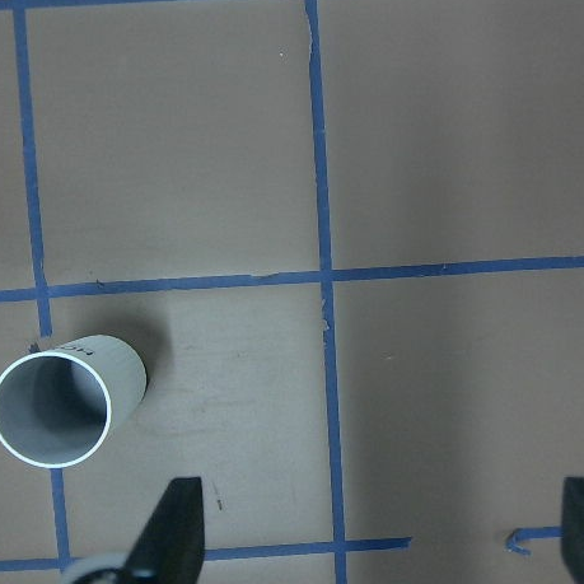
[request] Hey, is the cup within 92cm of your fingertips right now?
[reply] Yes.
